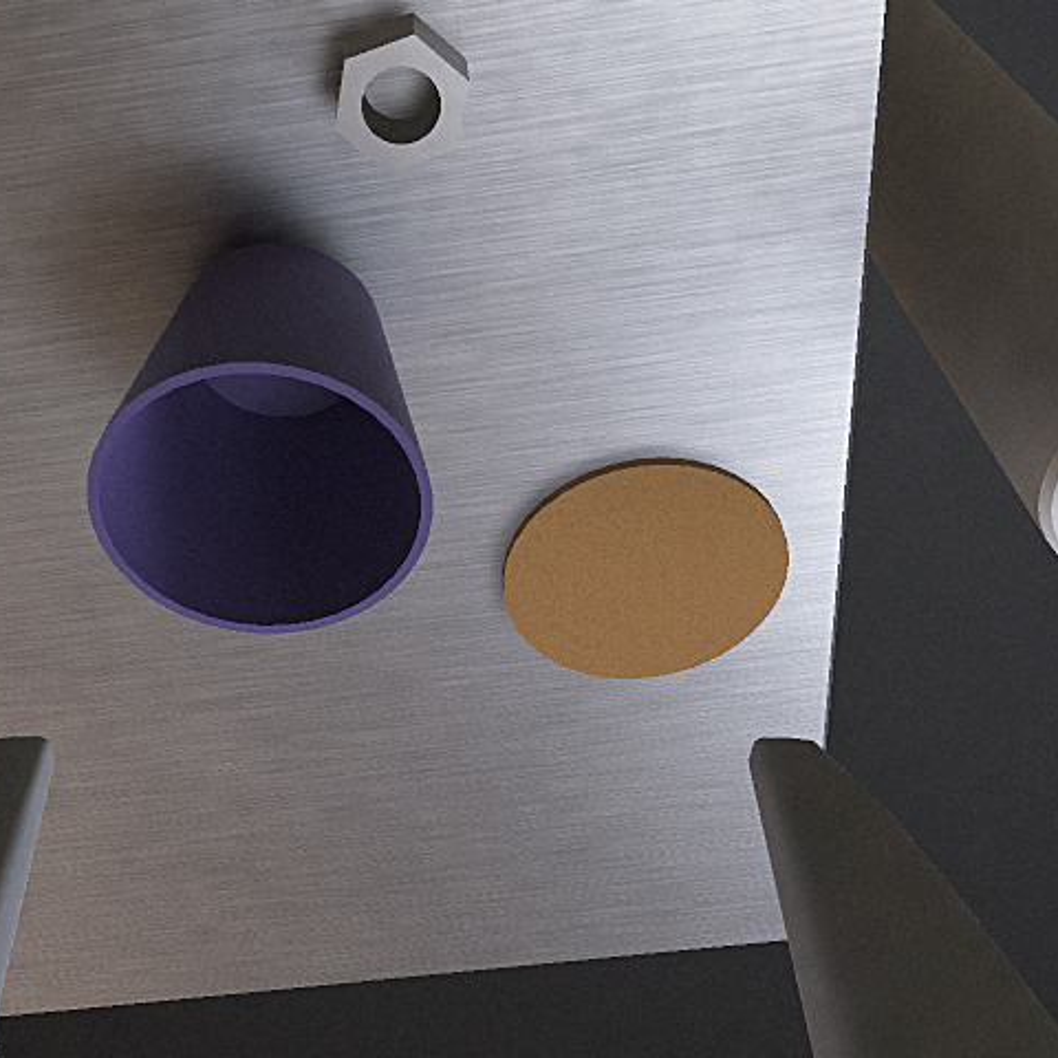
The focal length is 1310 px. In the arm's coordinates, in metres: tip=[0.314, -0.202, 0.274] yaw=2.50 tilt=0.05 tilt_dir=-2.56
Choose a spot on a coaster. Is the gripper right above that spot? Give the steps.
Coaster: pixel (644, 567)
Going straight down, the gripper lands at: (389, 48)
Offset right in the picture ≈ 0.088 m
Offset up in the picture ≈ -0.184 m
Picture right, in the arm's axes = (cos(yaw), sin(yaw)) = (cos(2.50), sin(2.50)) = (-0.801, 0.598)
Picture up, in the arm's axes = (-sin(yaw), cos(yaw)) = (-0.598, -0.801)
Move = offset right * picture right + offset up * picture up = 0.088 * (-0.801, 0.598) + (-0.184) * (-0.598, -0.801) = (0.040, 0.200) m
New position = tip + move = (0.314, -0.202) + (0.040, 0.200) = (0.354, -0.002) m
Length of the move = sqrt(0.040^2 + 0.200^2) = 0.204 m
Lined up (within 0.02 m)? 0.204 >= 0.02, so no
